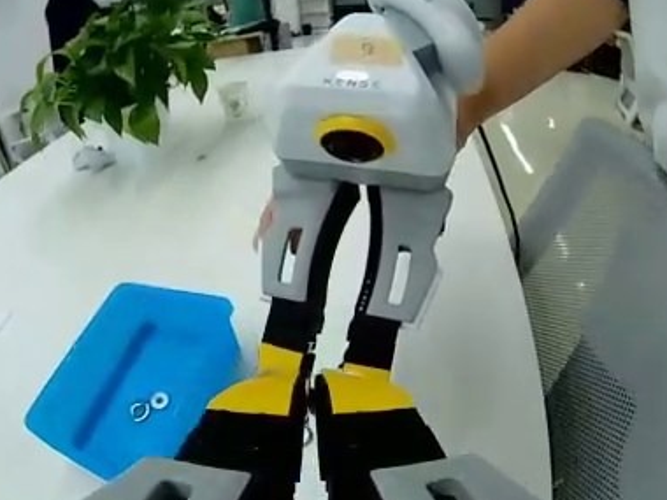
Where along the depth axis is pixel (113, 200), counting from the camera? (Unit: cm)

Approx. 53.6 cm.

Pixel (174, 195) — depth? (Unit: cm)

Approx. 53.1 cm.

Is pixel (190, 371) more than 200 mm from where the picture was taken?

Yep.

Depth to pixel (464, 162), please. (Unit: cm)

Approx. 53.0 cm.

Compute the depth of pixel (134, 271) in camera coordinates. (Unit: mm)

Approx. 394 mm.

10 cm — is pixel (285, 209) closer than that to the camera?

Nope.

